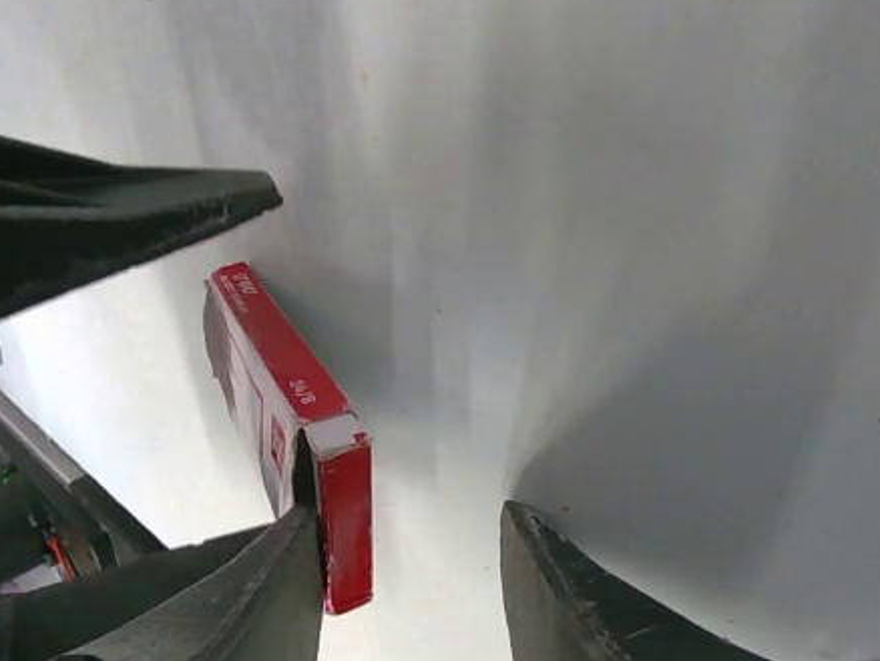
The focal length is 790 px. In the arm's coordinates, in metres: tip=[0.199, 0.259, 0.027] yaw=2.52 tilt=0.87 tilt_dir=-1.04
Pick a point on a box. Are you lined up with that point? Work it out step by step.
Box: at (288, 406)
Going straight down, the gripper lands at: (414, 516)
Gap right in the image ≈ -0.018 m
Gap up in the image ≈ 0.022 m
Image right, in the arm's axes = (cos(yaw), sin(yaw)) = (cos(2.52), sin(2.52)) = (-0.813, 0.582)
Image up, in the arm's axes = (-sin(yaw), cos(yaw)) = (-0.582, -0.813)
Move = gap right × image right + gap up × image up = -0.018 × (-0.813, 0.582) + 0.022 × (-0.582, -0.813) = (0.002, -0.028) m
Target = tip + move = (0.199, 0.259) + (0.002, -0.028) = (0.201, 0.231) m
Length of the move = √(0.002² + (-0.028)²) = 0.028 m
Lined up (within 0.02 m)? 0.028 ≥ 0.02, so no
